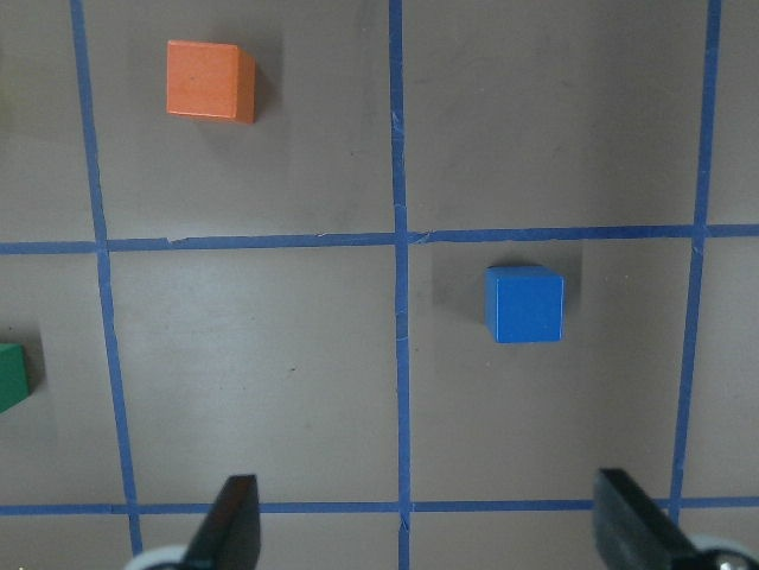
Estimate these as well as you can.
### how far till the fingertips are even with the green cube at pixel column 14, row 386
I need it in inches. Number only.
11.6

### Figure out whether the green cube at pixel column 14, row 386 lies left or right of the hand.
left

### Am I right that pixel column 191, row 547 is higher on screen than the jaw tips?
no

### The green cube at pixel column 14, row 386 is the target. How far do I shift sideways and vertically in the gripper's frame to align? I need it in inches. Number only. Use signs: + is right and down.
[-12.6, 2.1]

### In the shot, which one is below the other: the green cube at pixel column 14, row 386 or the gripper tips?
the gripper tips

